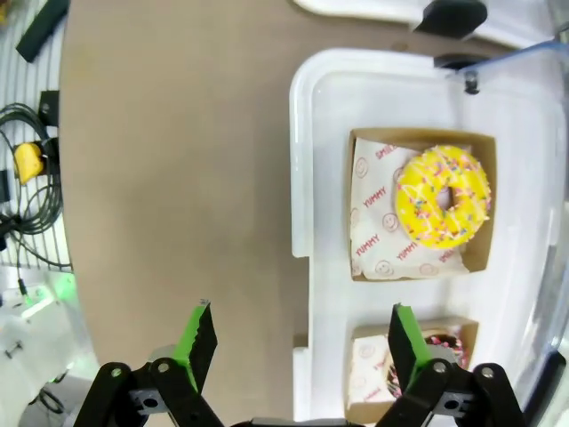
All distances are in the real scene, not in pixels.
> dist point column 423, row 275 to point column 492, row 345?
~17.2 centimeters
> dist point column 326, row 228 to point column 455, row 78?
~17.8 centimeters
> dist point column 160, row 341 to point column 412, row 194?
~30.5 centimeters
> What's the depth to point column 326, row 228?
~29.1 centimeters
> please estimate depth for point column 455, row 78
~23.1 centimeters
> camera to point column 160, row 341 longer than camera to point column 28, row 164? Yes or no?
No
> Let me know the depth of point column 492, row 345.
~32.2 centimeters
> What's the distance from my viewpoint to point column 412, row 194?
~25.3 centimeters
